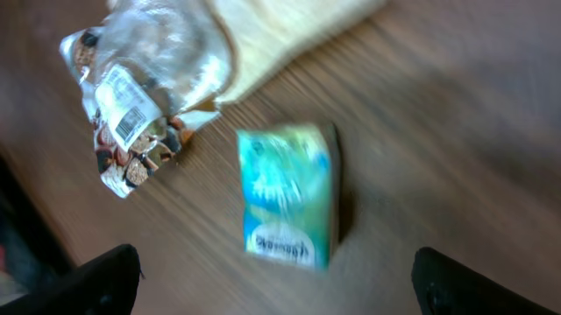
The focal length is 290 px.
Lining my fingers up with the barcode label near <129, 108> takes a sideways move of ten centimetres left.
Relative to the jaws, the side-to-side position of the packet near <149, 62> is nine centimetres left.
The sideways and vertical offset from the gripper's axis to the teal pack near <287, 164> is zero centimetres right and one centimetre up.
